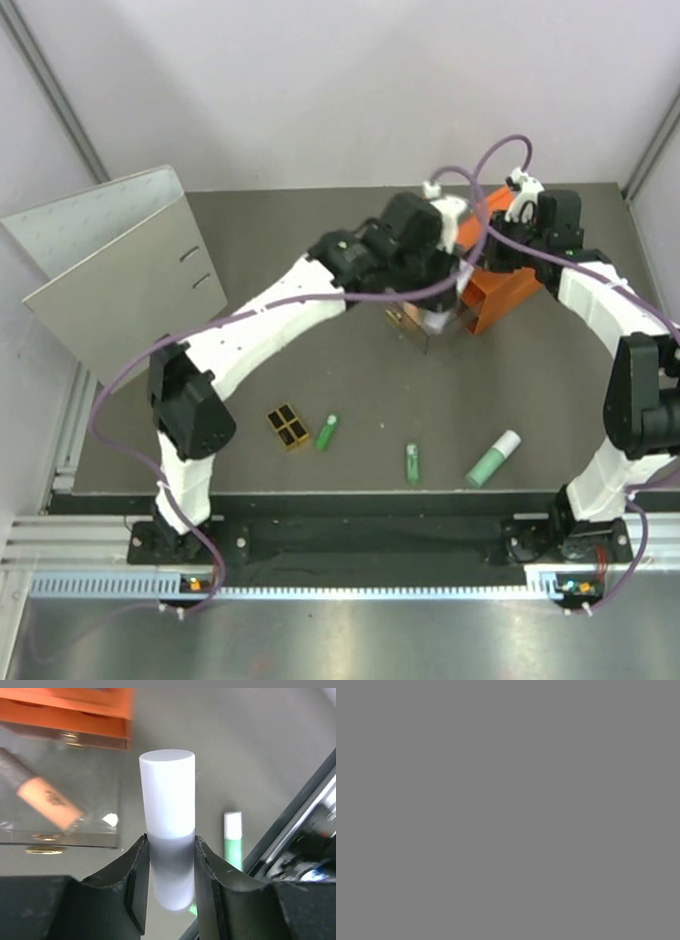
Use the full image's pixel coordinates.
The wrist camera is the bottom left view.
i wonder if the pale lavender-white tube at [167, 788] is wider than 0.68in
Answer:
Yes
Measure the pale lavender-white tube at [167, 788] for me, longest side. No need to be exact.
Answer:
It comes to about 4in.
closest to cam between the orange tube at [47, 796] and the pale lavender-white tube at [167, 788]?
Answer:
The pale lavender-white tube is closer.
